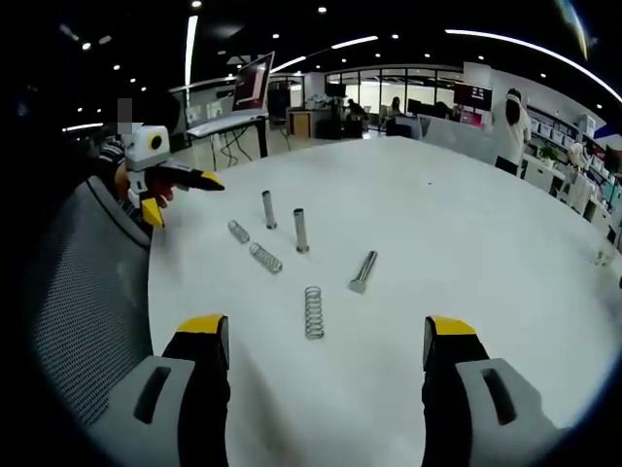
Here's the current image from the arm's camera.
The depth of the point at x=312, y=351 is six inches.
From the viewpoint, the point at x=421, y=71 is farther than the point at x=361, y=225 by approximately one hundred twenty-four inches.
Ranking the point at x=472, y=134 and the point at x=338, y=271 by depth, the farther comes out as the point at x=472, y=134.
From the lens, the point at x=173, y=273 is about nine inches away.
